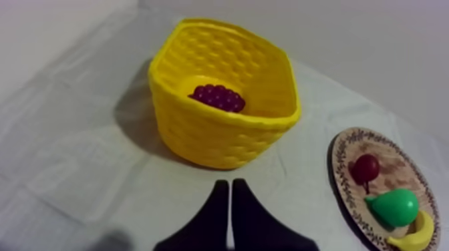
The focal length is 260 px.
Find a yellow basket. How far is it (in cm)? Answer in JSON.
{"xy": [220, 136], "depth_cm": 28.7}
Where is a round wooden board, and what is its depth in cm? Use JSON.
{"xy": [394, 161], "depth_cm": 48.3}
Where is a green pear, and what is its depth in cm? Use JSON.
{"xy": [394, 207], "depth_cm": 33.2}
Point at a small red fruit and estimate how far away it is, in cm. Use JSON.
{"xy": [365, 169], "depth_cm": 39.4}
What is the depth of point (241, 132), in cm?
28.2
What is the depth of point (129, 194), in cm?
28.9
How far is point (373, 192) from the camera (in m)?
0.400
